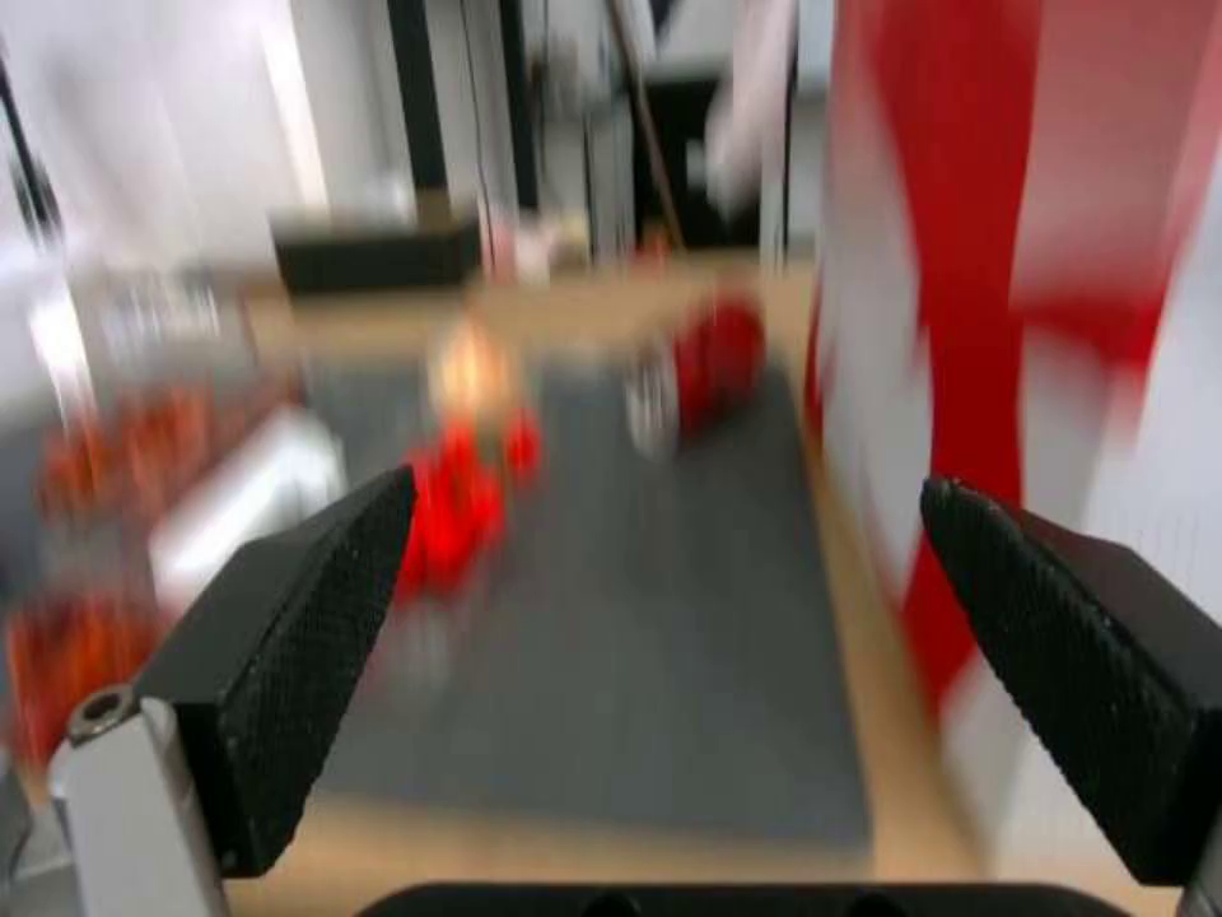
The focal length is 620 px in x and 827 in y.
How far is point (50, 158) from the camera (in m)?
0.882
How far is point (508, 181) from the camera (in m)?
1.414
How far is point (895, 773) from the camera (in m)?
0.243
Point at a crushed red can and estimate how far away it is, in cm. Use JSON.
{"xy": [698, 373], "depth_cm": 45.0}
